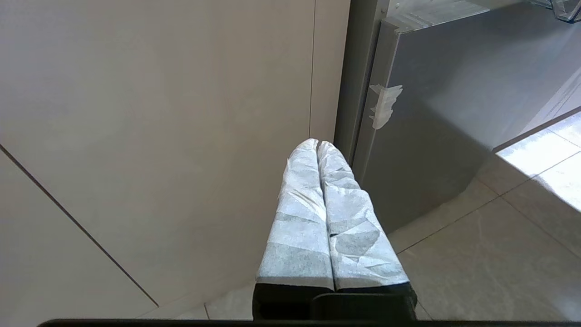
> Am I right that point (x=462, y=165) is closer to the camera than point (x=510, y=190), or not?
Yes
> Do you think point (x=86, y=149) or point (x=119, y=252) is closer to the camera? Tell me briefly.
Point (x=86, y=149) is nearer the lens.
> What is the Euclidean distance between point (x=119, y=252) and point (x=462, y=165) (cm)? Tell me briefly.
The distance is about 101.2 centimetres.
